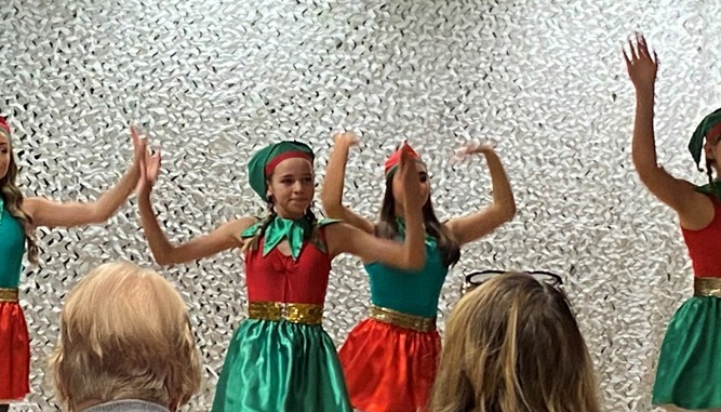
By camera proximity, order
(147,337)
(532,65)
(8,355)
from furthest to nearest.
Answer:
(532,65), (8,355), (147,337)

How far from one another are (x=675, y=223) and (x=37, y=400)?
10.1 feet

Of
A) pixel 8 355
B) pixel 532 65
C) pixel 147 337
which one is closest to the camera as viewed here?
pixel 147 337

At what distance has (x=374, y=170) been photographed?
7.19m

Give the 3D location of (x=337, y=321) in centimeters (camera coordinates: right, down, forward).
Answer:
(-10, 50, 714)

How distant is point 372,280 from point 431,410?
11.9 ft

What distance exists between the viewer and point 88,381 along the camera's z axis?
231 cm

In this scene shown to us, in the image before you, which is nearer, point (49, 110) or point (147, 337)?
point (147, 337)

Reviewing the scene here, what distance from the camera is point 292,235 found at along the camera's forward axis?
5.78 m

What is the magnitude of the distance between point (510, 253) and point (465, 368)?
5.13m

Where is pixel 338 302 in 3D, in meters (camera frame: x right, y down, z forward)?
(-0.09, 0.42, 7.13)

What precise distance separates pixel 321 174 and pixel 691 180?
184 centimetres

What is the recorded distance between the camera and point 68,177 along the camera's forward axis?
6675 millimetres

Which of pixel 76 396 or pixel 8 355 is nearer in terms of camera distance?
pixel 76 396

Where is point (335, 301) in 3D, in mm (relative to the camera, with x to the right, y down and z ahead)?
(-108, 411, 7124)

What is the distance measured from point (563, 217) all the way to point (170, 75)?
195cm

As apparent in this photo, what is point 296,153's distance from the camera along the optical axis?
5.90 metres

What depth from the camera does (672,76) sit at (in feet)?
25.5

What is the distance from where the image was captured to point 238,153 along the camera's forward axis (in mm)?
6983

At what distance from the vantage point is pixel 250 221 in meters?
6.00

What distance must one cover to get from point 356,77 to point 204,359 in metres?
1.40

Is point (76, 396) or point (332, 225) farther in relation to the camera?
point (332, 225)

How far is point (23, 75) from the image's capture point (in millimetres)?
6631
